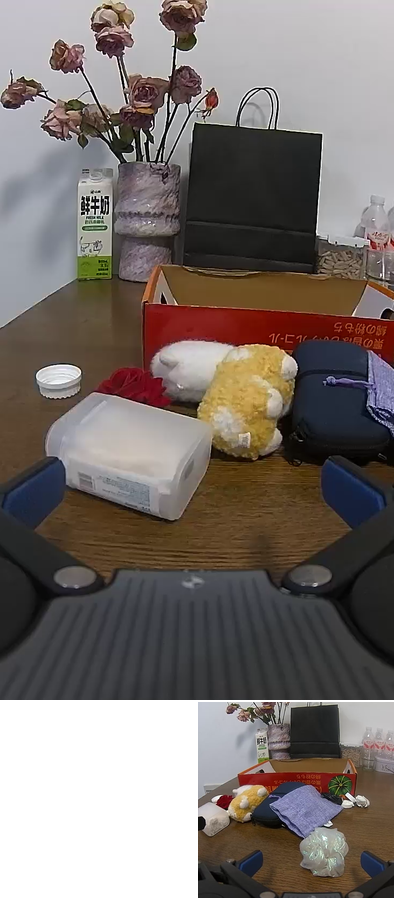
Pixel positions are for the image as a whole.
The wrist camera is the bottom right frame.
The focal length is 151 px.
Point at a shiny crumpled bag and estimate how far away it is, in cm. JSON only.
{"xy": [324, 852], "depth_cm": 16.9}
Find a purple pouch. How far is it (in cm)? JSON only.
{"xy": [306, 809], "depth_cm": 27.6}
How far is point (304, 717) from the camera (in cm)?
64.9
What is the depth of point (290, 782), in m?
0.36
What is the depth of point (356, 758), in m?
0.70
